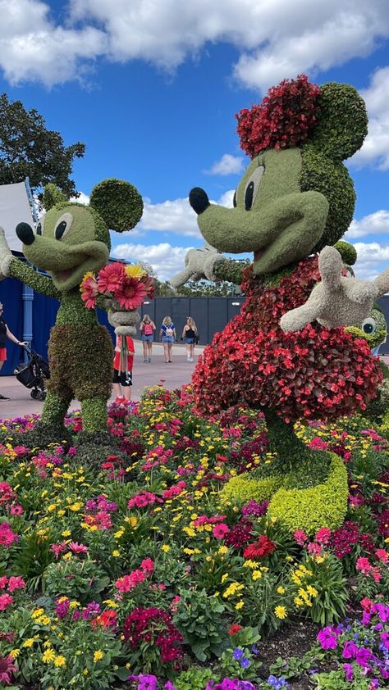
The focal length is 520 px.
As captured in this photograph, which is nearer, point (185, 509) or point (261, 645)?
point (261, 645)

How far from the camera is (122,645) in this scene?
213 centimetres

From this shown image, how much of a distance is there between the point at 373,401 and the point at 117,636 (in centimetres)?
412

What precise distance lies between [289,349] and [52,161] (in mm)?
22303

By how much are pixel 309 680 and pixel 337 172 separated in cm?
254

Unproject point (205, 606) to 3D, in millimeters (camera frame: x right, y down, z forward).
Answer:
(46, 1098, 2184)

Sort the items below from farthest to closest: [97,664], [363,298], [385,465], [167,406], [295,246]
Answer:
[167,406], [385,465], [295,246], [363,298], [97,664]

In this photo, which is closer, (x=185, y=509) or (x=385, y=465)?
(x=185, y=509)

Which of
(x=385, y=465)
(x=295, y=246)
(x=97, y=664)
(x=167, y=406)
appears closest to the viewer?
(x=97, y=664)

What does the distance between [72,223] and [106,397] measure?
143 cm

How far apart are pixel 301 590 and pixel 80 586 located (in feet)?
3.32

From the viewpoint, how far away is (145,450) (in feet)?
14.3

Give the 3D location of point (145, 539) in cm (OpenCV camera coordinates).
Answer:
(-26, 104, 278)

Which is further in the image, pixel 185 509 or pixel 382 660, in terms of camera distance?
pixel 185 509

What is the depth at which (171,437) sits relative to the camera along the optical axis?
4574mm

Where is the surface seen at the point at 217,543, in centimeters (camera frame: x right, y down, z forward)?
(12, 105, 274)

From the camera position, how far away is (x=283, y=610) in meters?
2.23

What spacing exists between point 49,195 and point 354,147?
2.89 m

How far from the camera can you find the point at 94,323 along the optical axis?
432cm

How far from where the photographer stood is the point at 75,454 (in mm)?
4133

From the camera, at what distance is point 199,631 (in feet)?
7.06

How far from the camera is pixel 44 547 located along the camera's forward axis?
266 centimetres

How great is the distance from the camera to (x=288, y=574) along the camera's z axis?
2582mm
